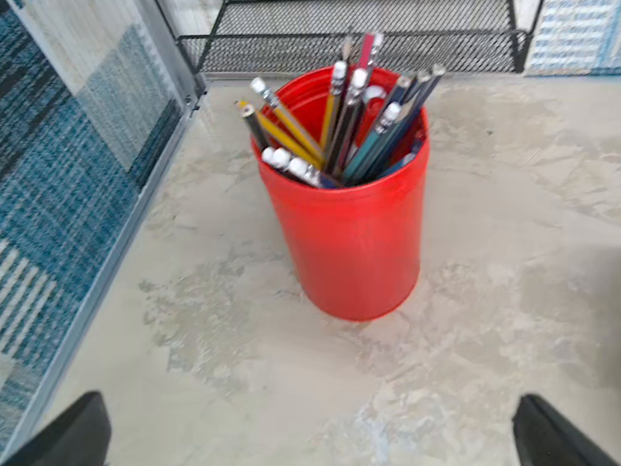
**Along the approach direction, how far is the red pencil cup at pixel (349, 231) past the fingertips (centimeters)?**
About 13.5 cm

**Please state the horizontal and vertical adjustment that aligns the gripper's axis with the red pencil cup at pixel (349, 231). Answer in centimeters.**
Right 1.9 cm and down 4.1 cm

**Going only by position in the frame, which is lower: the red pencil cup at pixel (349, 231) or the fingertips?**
The fingertips

